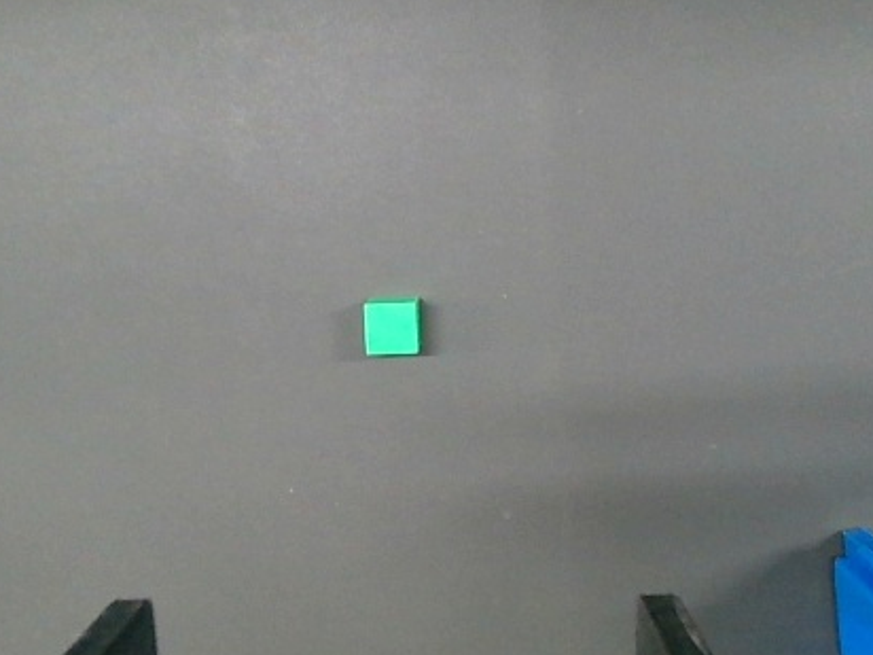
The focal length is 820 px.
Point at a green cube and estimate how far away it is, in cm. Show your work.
Location: (390, 321)
Opposite edges: (393, 299), (393, 355)
Size in the image = 355 − 299 = 56 px
True size ≈ 3.7 cm
Distance = focal length × true size / size in the image = 820 × 3.7 / 56 = 54.2 cm
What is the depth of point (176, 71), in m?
0.556
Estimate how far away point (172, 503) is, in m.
0.609
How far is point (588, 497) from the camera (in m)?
0.601
